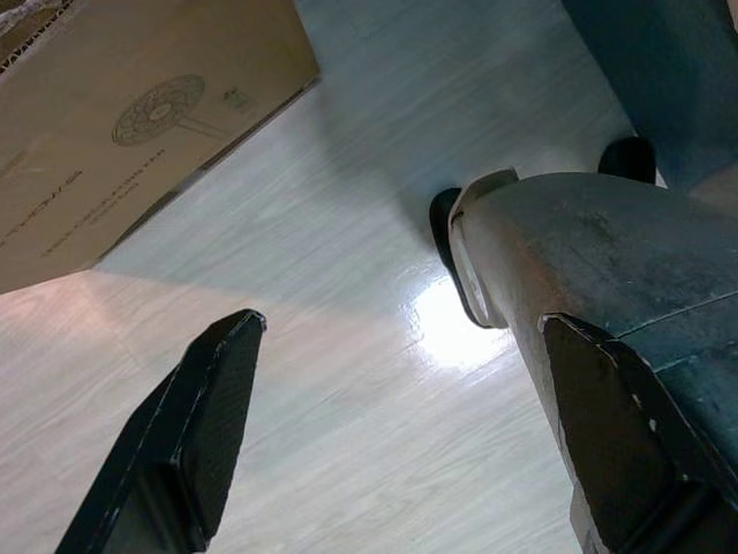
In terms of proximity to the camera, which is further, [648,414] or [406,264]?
[406,264]

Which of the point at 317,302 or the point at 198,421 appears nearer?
the point at 198,421

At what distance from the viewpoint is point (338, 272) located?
0.62 metres

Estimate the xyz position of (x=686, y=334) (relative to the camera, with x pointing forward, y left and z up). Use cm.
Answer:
(11.0, -7.3, -1.3)

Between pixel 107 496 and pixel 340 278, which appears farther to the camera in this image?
pixel 340 278

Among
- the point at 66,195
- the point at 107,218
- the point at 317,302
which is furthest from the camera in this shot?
the point at 317,302

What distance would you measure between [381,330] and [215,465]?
0.56 m

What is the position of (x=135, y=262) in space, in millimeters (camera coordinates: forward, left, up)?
(623, 317, 18)

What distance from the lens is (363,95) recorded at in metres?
0.59

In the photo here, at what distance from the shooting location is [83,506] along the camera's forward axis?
0.201ft

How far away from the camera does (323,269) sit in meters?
0.62

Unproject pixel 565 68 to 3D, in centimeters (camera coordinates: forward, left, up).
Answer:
(58.8, -24.0, 26.0)

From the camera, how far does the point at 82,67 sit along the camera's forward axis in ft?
0.90

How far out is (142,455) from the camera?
6.6 cm

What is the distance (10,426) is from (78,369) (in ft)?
0.44

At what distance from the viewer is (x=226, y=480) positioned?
0.08 metres

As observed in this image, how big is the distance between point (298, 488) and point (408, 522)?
170mm

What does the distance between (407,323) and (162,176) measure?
1.145 ft

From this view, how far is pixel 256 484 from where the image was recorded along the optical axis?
0.67 meters

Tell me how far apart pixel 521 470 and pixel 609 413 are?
2.205 feet

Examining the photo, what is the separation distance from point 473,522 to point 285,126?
2.019 ft

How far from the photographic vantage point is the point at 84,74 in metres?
0.28

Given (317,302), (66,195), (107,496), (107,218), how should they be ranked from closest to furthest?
(107,496)
(66,195)
(107,218)
(317,302)
